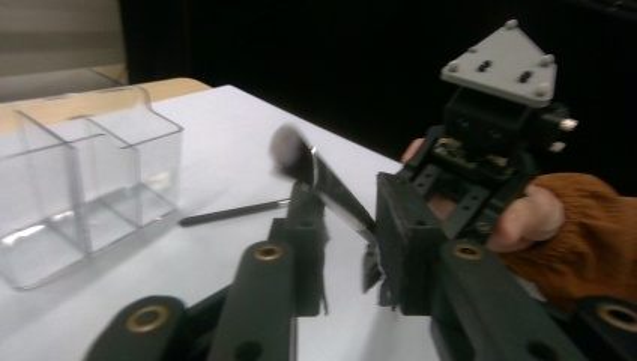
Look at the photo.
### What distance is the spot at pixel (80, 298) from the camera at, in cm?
21.7

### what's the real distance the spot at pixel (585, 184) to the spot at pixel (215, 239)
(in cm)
32.3

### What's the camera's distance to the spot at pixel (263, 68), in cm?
115.7

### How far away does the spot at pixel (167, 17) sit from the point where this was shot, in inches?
48.0

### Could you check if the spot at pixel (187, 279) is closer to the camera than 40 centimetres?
Yes

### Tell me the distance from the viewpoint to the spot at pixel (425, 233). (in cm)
7.4

